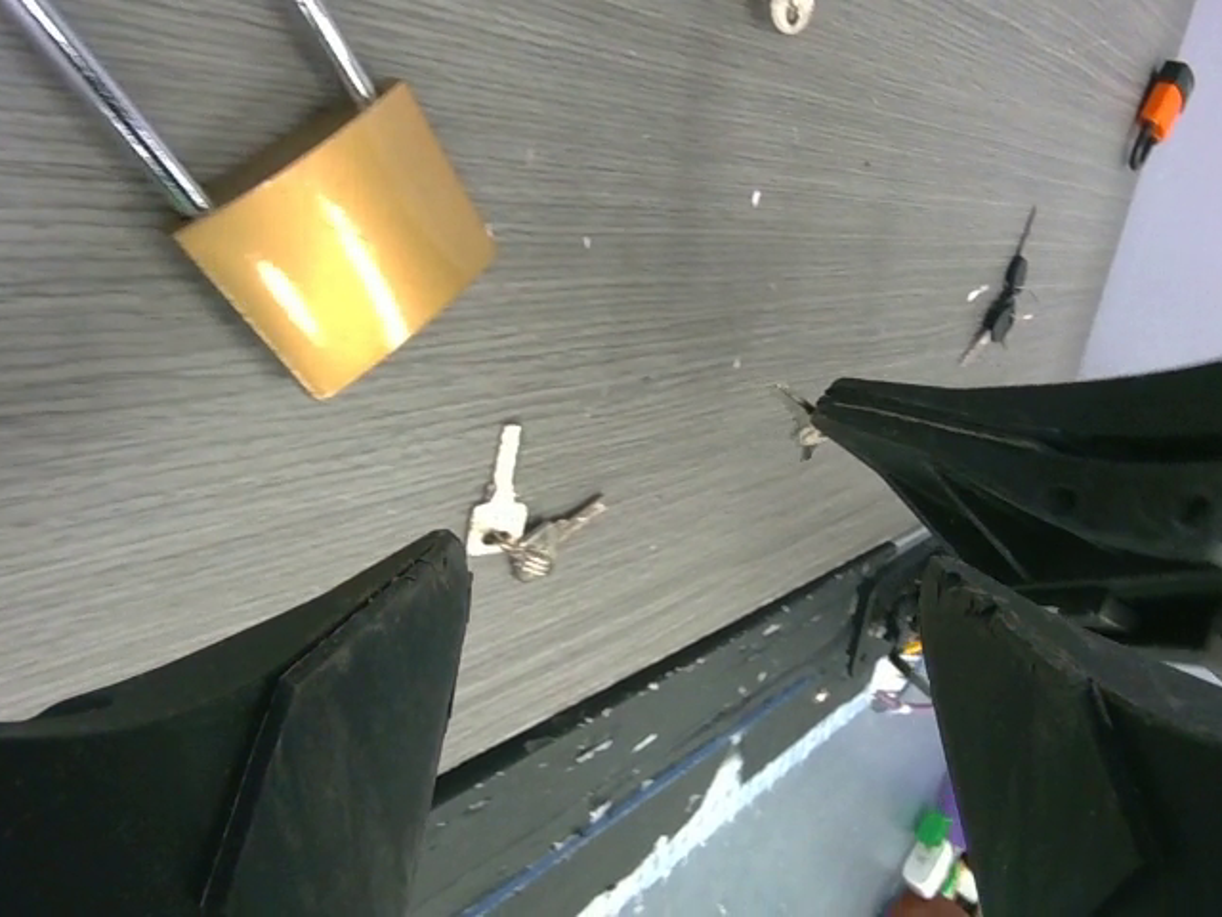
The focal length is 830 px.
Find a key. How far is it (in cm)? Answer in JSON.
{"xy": [499, 516], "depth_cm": 24.9}
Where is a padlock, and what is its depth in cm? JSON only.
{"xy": [337, 239], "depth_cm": 16.9}
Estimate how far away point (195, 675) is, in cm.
8.2
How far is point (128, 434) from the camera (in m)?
0.166
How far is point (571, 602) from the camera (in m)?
0.293
